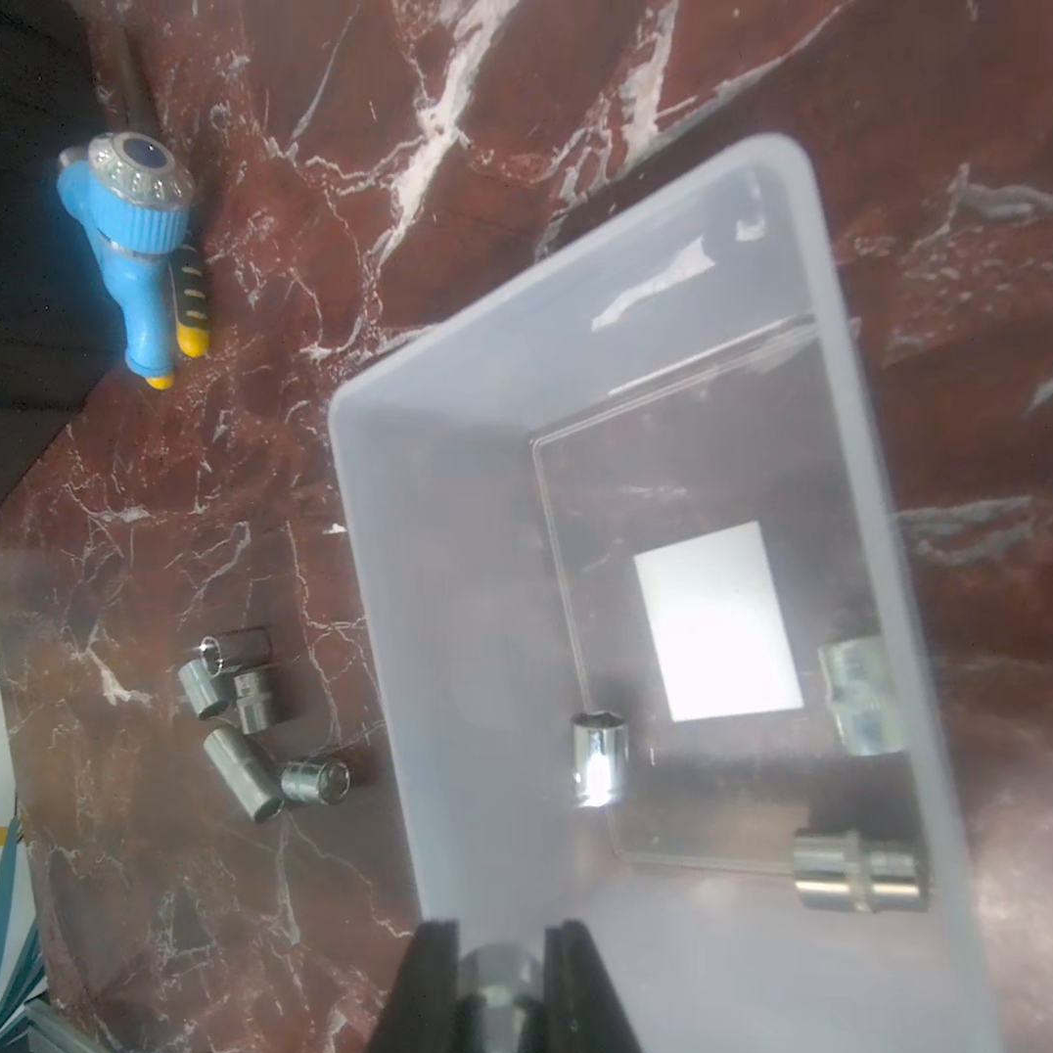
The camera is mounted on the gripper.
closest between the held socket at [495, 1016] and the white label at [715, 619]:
the held socket
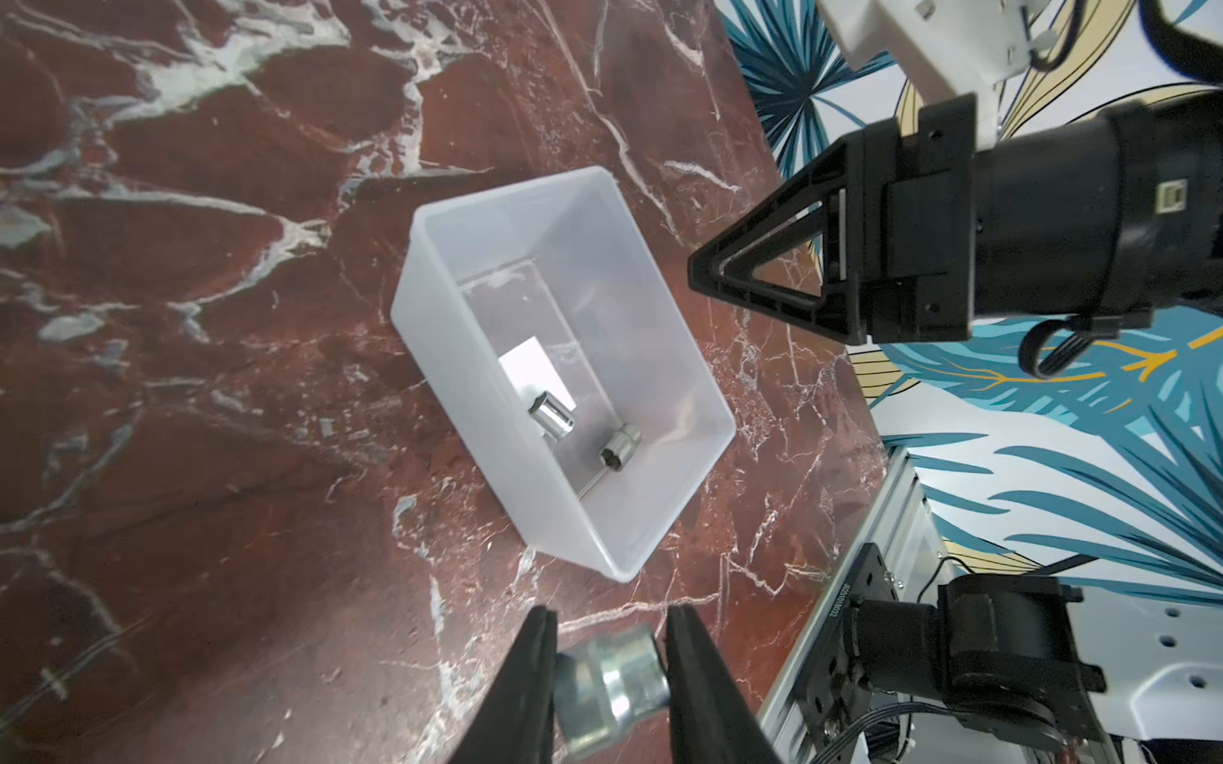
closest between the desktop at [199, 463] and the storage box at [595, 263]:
the desktop
